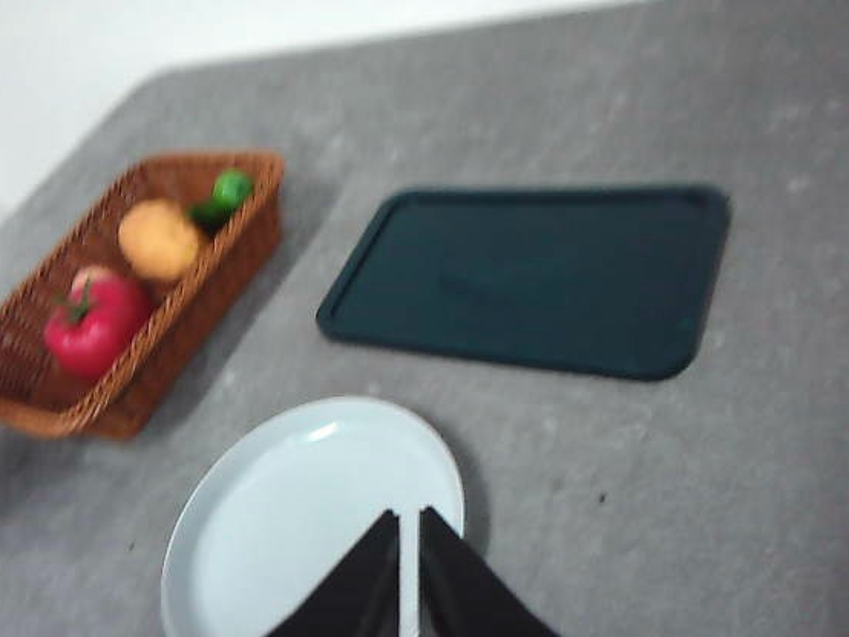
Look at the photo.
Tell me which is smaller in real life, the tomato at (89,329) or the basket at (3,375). tomato
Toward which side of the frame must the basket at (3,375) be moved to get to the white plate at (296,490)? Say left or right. right
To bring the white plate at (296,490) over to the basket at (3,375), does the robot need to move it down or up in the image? up
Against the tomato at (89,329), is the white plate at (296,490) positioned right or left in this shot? right
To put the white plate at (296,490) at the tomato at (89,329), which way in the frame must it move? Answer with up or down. up
